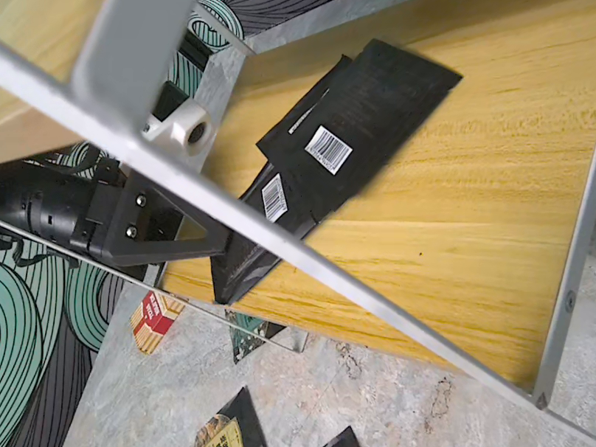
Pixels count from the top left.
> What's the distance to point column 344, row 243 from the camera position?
25.8 centimetres
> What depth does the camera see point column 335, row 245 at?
26.0 centimetres
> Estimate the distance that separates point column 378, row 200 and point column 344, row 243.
2.6 centimetres
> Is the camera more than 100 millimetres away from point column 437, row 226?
yes
